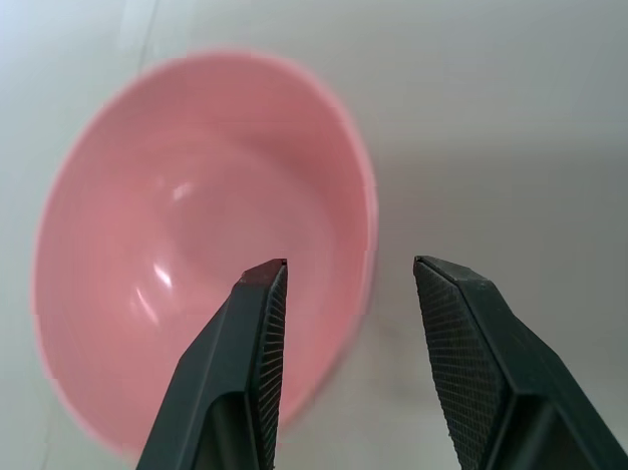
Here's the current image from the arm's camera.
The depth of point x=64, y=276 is one hundred fifty-nine millimetres.
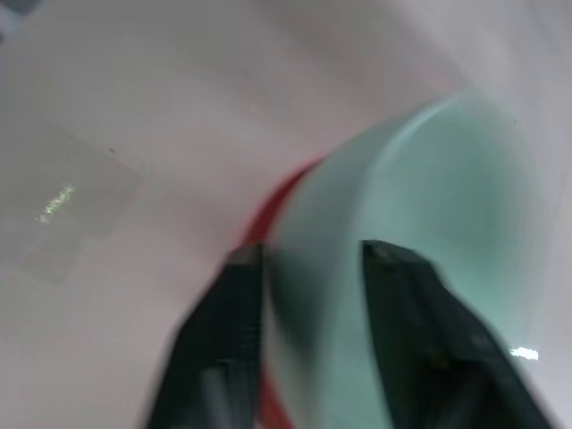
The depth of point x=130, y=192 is one hundred seventy-one millimetres.
